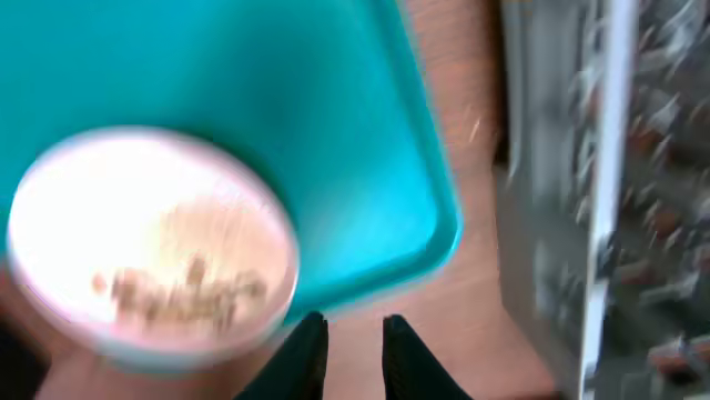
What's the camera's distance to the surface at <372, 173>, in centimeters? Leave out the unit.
25.2
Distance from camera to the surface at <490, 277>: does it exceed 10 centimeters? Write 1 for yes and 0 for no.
1
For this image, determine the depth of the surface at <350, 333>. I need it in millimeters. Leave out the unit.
330
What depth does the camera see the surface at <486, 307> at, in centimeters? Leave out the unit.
32.6
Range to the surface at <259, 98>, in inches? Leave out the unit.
8.7
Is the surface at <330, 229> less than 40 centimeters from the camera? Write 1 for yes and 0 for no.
1
